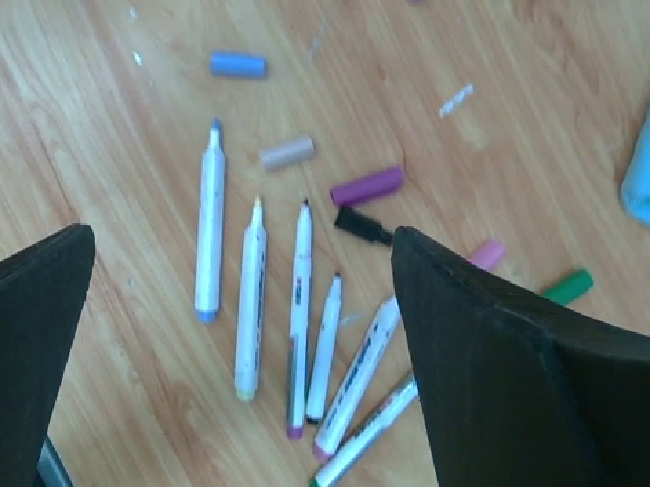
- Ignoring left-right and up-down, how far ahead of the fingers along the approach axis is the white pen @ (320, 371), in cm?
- Roughly 2.7 centimetres.
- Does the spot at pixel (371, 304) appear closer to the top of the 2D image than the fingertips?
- Nope.
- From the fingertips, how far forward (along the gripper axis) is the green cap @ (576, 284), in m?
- Roughly 0.068 metres.
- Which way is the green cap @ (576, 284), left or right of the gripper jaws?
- Right.
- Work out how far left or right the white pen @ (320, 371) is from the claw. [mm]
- Right by 38 millimetres.
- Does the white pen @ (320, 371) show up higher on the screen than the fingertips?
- Nope.
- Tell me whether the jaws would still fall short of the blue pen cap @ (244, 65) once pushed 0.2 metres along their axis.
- Nope.
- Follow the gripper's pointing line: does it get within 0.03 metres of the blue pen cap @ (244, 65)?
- Nope.
